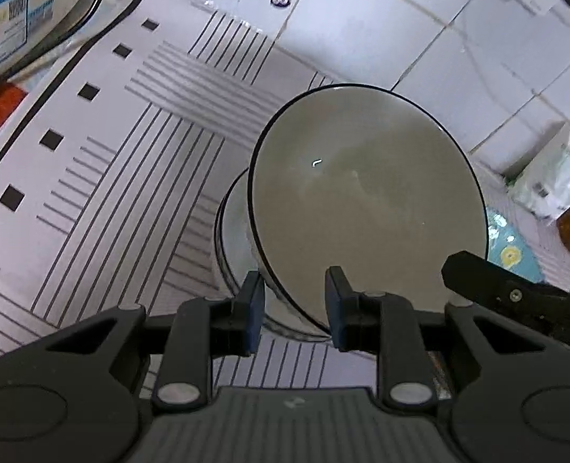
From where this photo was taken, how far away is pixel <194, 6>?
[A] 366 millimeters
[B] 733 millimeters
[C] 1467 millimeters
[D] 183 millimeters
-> A
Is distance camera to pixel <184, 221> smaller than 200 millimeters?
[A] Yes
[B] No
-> B
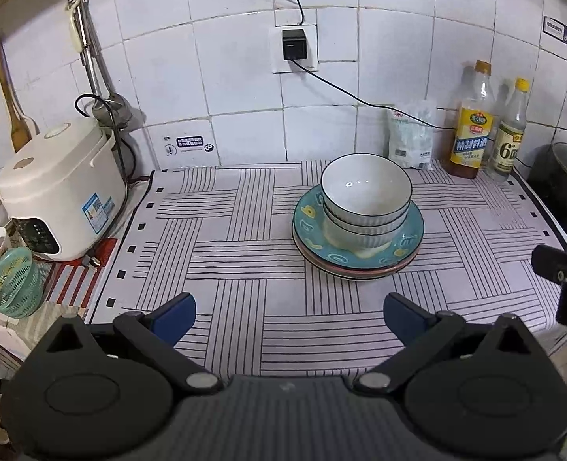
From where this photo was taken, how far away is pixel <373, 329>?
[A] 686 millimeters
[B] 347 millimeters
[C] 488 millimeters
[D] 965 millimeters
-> B
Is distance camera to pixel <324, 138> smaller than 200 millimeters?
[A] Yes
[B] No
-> B
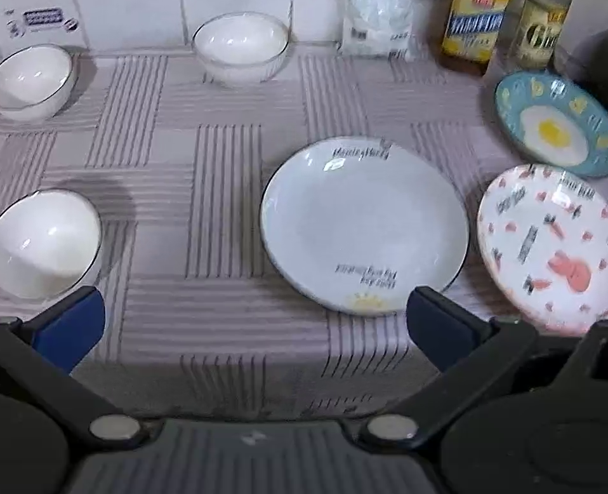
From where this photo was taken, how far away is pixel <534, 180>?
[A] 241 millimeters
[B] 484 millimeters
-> B
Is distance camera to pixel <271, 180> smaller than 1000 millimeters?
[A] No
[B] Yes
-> B
